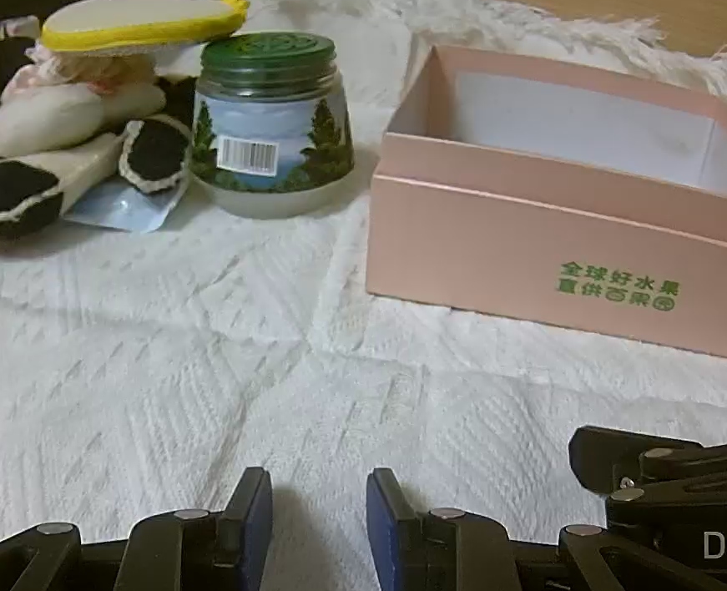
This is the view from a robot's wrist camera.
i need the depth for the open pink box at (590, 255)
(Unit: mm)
That's 212 mm.
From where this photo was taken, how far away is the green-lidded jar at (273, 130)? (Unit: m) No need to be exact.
Depth: 0.27 m.
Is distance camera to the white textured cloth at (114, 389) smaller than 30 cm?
Yes
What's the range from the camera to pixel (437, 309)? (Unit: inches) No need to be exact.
Depth: 9 in.
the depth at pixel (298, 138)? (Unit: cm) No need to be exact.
I'd estimate 28 cm.
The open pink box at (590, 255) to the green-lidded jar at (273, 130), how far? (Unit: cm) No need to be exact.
approx 15 cm
